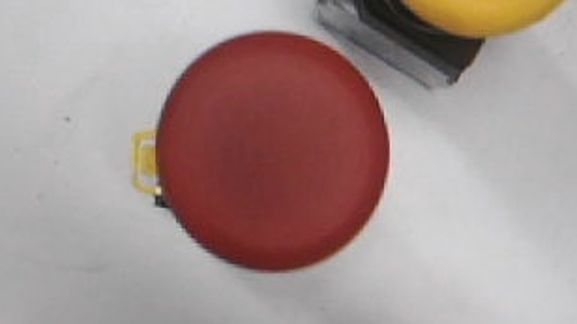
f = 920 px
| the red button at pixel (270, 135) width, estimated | 3.7 centimeters. |
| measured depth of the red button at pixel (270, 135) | 14.9 centimeters. |
